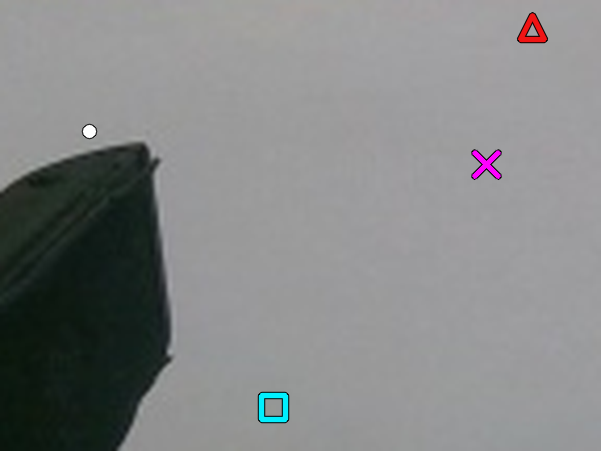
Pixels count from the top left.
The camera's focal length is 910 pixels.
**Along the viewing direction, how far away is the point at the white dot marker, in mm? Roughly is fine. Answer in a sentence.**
The depth of the point at the white dot marker is 320 millimeters.

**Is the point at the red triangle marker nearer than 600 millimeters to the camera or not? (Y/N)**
Y

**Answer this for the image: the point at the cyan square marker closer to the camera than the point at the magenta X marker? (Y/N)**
Y

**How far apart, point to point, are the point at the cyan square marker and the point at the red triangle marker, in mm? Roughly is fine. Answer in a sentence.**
The vector from the point at the cyan square marker to the point at the red triangle marker has a length of 246 millimeters.

